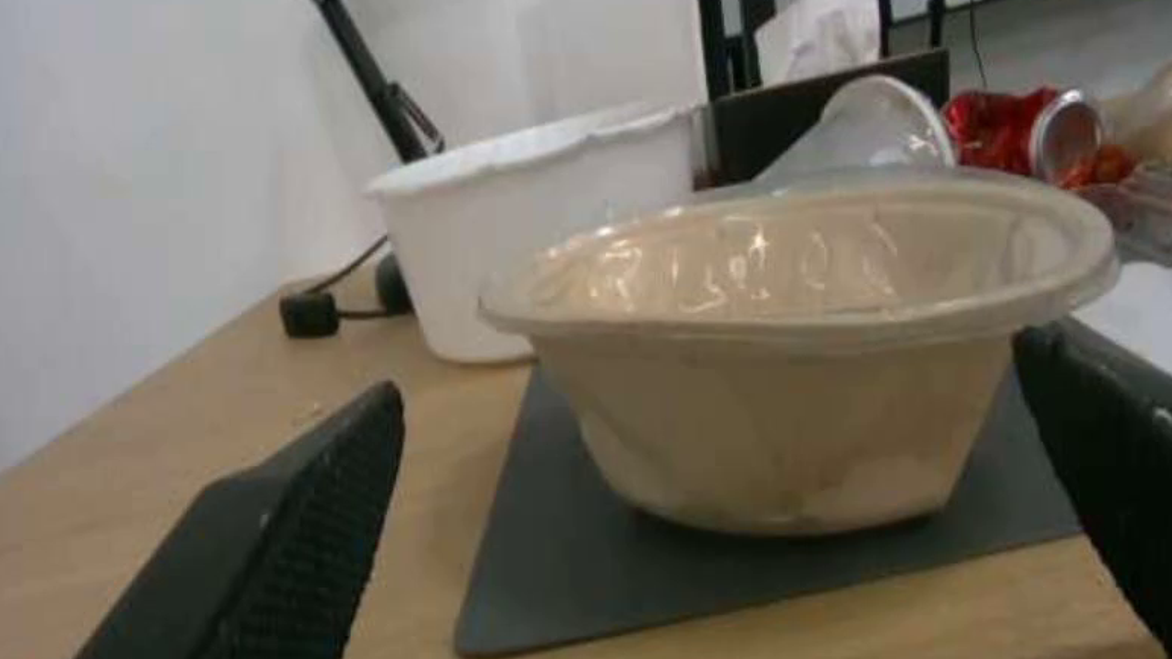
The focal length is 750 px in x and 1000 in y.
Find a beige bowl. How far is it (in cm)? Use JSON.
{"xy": [794, 356], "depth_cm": 18.3}
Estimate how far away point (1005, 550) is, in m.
0.207
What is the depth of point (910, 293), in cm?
26.7
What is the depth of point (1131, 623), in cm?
17.6
